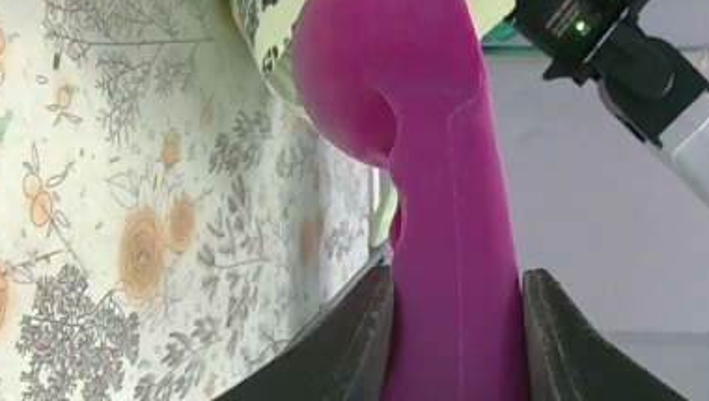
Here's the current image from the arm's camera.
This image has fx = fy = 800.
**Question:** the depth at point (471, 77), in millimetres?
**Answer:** 166 millimetres.

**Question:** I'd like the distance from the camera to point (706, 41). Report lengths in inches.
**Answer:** 32.1 inches.

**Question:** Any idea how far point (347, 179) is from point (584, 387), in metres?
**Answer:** 0.670 metres.

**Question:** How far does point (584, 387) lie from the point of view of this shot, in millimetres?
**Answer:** 84 millimetres.

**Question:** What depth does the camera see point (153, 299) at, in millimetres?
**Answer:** 383 millimetres.

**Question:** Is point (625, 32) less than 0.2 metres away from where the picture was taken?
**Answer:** No.

